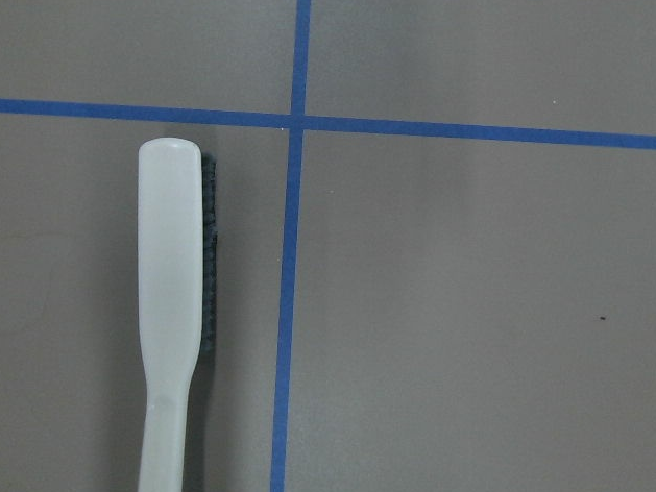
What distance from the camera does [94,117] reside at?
1.131ft

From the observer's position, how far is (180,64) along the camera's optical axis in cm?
34.8

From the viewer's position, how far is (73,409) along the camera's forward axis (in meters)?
0.343

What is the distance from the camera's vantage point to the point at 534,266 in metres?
0.352

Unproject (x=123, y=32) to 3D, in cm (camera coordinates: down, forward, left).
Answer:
(-15.4, 34.7, 14.7)

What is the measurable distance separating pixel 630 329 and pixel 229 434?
30.2 cm

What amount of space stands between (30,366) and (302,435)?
200 mm

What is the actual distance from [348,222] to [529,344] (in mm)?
159

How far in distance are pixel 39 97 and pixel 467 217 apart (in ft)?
1.051

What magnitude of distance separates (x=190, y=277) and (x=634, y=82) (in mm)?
348

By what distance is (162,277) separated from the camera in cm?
29.4

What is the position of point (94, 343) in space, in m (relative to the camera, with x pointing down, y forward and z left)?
(0.070, 0.344, 0.167)

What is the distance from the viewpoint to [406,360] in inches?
13.74

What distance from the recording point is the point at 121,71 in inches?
13.63

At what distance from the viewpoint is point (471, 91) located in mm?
353

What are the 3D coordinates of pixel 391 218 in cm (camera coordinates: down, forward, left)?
(-2.0, 35.0, -4.6)

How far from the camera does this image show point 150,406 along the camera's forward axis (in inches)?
11.16

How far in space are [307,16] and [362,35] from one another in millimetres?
43
